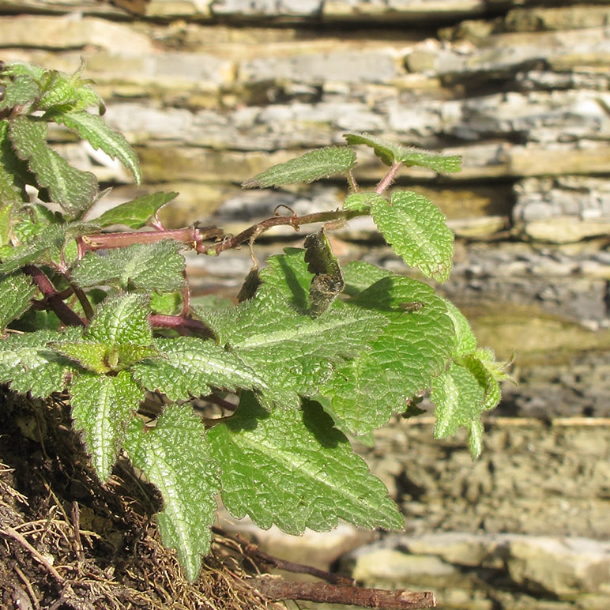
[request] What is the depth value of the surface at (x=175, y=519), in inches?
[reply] 10.3 inches
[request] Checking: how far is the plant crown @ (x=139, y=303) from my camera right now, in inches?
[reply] 10.9 inches
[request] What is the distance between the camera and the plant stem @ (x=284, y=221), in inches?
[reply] 11.9 inches
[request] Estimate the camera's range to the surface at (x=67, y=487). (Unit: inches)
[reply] 12.1 inches
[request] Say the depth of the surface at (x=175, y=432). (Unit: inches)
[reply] 10.7 inches
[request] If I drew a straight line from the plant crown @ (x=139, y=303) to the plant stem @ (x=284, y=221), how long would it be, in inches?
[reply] 2.1 inches
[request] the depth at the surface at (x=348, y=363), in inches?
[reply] 11.6 inches
